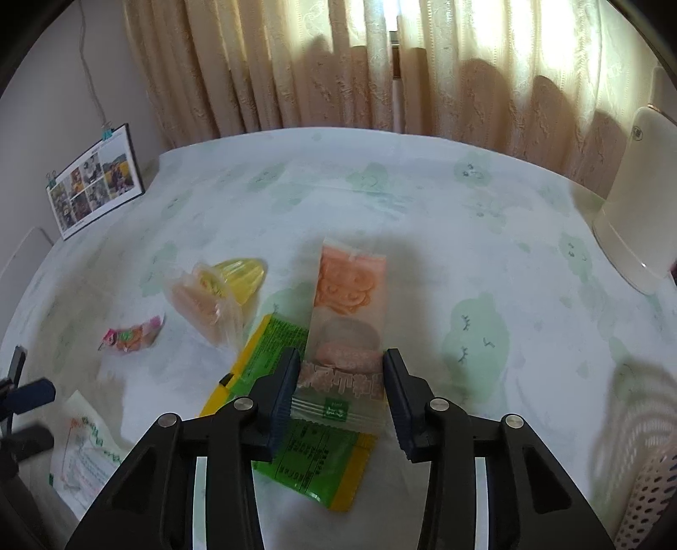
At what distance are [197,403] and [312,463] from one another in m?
0.079

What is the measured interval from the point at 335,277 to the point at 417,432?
0.323ft

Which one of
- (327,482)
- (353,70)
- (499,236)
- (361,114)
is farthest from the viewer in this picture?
(361,114)

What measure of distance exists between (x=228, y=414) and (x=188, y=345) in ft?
0.365

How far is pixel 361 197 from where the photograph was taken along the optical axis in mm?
238

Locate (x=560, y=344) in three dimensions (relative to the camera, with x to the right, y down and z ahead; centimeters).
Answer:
(14.9, 3.9, 12.5)

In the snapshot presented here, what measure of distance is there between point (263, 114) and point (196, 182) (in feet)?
1.802

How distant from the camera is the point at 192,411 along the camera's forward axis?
0.126 m

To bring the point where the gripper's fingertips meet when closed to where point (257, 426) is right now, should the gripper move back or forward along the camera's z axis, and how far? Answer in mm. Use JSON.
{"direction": "back", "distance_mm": 59}

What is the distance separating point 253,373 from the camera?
0.434 feet

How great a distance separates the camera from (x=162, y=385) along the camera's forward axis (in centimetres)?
13.7

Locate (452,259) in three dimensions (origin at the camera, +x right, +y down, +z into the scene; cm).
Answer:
(8.4, -2.0, 18.0)

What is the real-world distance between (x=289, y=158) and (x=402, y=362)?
297mm

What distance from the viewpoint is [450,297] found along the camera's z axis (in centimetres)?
16.0

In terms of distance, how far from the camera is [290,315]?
6.46 inches

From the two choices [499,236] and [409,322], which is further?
[499,236]

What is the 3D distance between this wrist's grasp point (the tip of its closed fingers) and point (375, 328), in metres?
0.023

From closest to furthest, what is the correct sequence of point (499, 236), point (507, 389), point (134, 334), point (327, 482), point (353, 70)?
point (327, 482) → point (507, 389) → point (134, 334) → point (499, 236) → point (353, 70)

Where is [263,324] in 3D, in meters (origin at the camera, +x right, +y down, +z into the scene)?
(-0.047, 0.023, 0.157)

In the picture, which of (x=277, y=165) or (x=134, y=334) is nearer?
(x=134, y=334)

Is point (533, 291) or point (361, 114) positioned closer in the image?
point (533, 291)

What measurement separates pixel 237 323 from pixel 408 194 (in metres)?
0.191

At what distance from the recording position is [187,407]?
0.418ft

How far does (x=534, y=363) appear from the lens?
0.123 metres

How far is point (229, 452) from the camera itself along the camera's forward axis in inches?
2.12

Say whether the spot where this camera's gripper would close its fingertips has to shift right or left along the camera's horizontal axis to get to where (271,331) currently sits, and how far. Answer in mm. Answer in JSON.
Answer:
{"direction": "left", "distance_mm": 41}

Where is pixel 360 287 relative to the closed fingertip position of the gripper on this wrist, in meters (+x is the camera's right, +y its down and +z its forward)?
(0.011, -0.036, 0.022)
